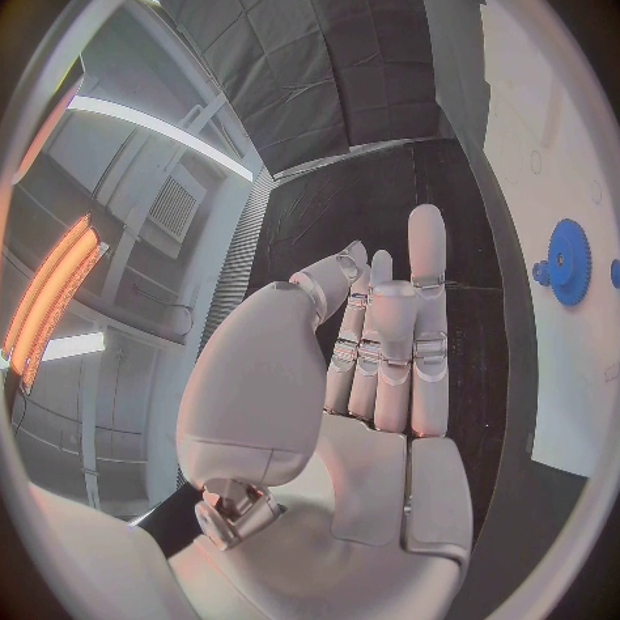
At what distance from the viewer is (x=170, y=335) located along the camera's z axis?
52.93 inches

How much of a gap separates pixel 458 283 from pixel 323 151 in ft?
3.833

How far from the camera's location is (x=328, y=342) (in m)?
0.744

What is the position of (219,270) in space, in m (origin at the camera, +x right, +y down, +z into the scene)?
(-0.767, -0.270, 1.361)

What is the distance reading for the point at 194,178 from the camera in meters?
1.494

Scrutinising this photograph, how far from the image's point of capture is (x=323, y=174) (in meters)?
1.150

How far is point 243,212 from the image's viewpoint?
1482 mm

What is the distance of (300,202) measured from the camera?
3.784 ft

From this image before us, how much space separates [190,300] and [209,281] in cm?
27.2

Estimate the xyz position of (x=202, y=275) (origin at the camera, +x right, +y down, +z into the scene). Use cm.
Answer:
(-99.8, -25.8, 144.4)

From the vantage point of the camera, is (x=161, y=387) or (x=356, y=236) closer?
(x=356, y=236)

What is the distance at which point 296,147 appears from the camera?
45.02 inches

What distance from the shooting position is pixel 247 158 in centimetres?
205.1

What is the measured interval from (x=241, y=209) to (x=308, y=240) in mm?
960

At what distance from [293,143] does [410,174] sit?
2.812 ft

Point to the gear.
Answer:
[568,262]

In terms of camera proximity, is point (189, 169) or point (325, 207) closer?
point (325, 207)
